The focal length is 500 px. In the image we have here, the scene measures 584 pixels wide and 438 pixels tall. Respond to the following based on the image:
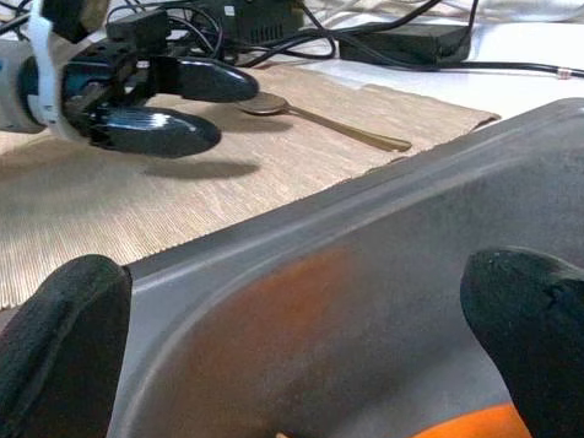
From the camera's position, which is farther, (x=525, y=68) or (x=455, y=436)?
(x=525, y=68)

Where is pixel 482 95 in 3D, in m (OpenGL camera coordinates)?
(0.152, 0.100, -0.406)

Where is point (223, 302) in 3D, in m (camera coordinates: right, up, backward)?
(-0.031, -0.037, -0.221)

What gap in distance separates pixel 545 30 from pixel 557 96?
90 mm

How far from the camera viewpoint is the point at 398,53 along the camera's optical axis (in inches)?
19.75

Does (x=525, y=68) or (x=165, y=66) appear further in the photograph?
(x=525, y=68)

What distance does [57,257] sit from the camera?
247mm

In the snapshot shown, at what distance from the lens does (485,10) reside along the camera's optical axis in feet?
1.596

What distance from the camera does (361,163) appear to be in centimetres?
31.2

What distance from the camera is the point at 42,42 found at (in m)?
0.275

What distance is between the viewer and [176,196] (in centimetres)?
29.6

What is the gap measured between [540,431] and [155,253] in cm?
19.3

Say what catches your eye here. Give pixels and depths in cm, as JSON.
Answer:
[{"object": "gold spoon", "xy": [331, 123], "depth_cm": 37.9}]

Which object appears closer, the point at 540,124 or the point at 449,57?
the point at 540,124

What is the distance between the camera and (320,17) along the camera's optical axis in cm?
68.0

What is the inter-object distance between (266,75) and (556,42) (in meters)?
0.270

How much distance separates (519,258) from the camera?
90 mm

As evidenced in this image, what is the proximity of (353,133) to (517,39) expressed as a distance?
0.212 meters
